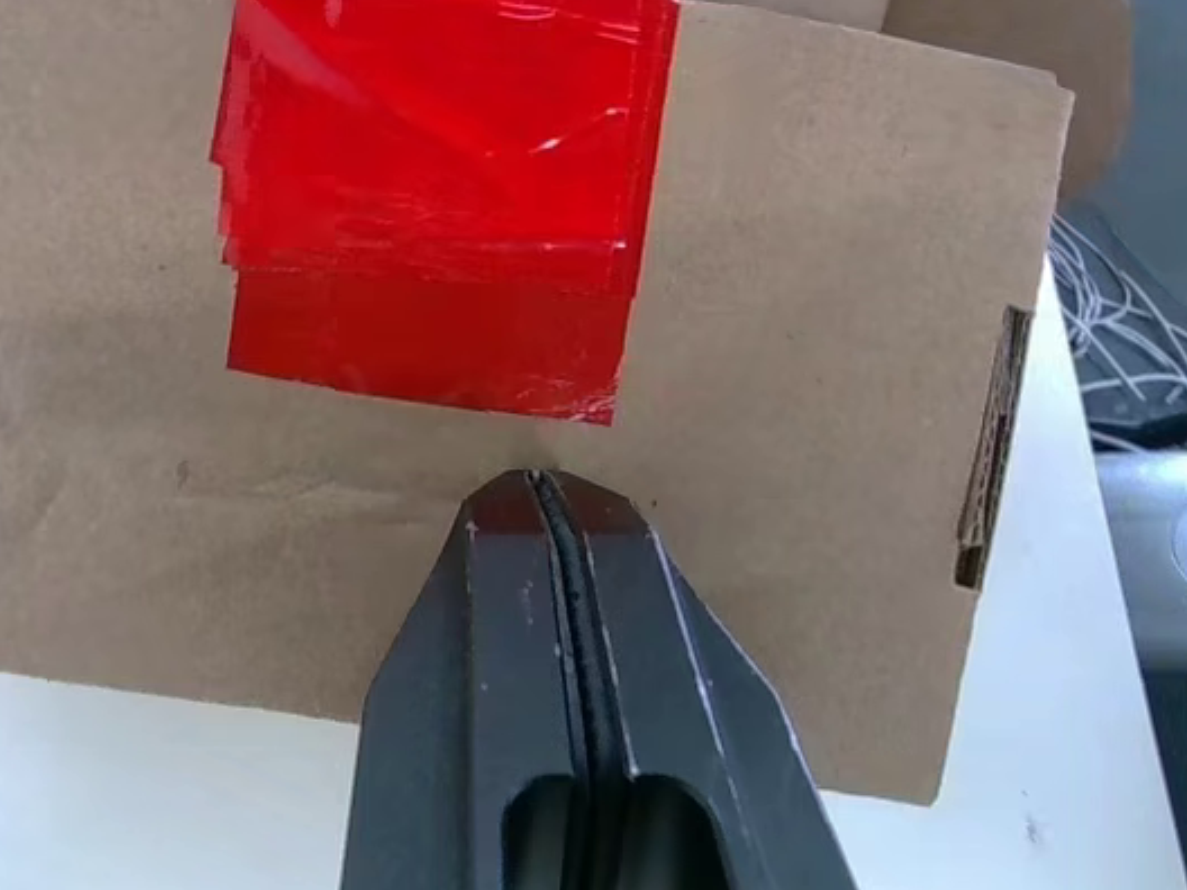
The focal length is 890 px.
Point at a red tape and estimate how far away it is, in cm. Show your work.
Location: (437, 133)
Edges: (216, 134), (648, 193)
Size in pixels = sqrt((648 - 216)**2 + (193 - 134)**2) = 436 px
True size ~ 4.9 cm
Distance = focal length * true size / size in pixels = 890 * 4.9 / 436 = 10.0 cm
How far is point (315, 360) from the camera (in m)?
0.101
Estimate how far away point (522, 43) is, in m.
0.095
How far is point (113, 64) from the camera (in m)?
0.098
